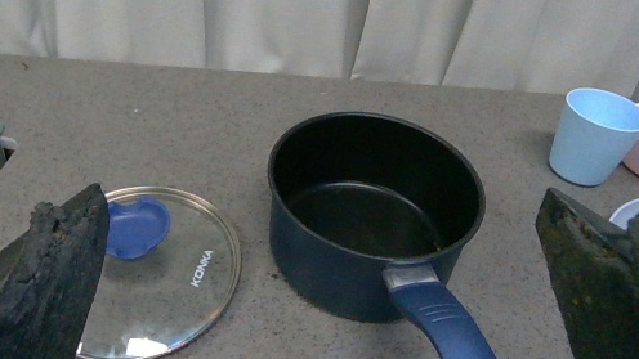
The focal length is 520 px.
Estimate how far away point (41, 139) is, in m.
0.562
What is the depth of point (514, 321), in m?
0.403
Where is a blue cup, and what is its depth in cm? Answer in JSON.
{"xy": [597, 147], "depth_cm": 51.4}
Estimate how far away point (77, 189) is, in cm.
49.9
